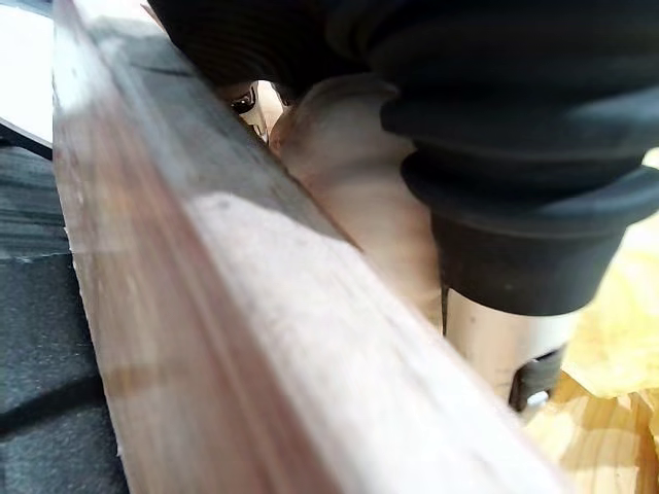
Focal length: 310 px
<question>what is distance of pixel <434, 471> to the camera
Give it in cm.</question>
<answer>3.9 cm</answer>
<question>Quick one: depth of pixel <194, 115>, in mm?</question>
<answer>76 mm</answer>
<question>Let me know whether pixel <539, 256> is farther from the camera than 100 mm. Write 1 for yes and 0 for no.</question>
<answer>0</answer>
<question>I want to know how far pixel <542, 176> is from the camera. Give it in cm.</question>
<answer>5.3 cm</answer>
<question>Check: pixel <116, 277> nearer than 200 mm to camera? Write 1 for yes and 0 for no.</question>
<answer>1</answer>
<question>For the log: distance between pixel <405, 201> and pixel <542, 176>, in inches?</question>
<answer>1.0 in</answer>
